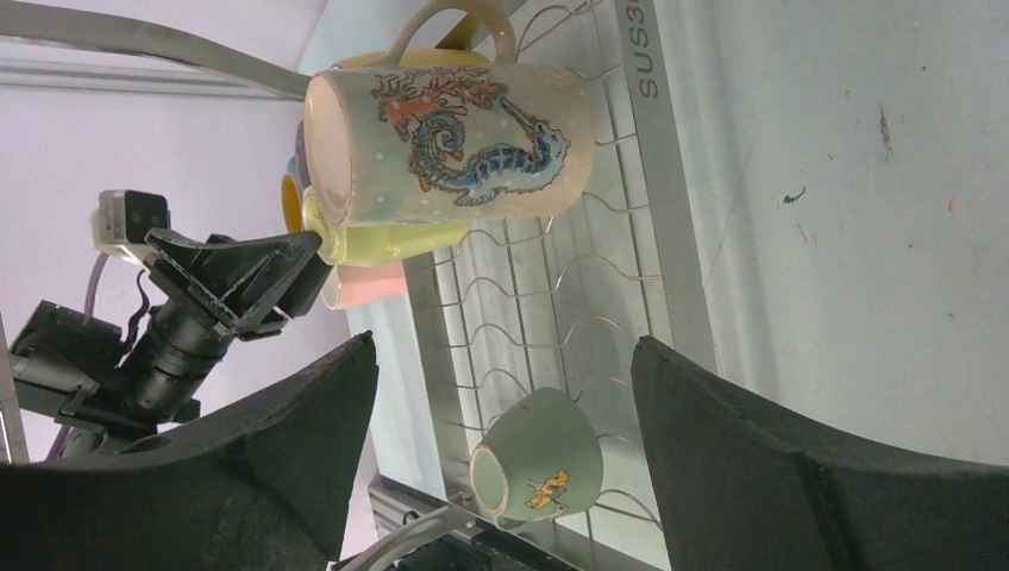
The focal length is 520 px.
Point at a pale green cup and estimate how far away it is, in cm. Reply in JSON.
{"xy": [536, 469], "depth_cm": 31.3}
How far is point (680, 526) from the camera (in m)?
0.11
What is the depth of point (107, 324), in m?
0.38
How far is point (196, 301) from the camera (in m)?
0.36
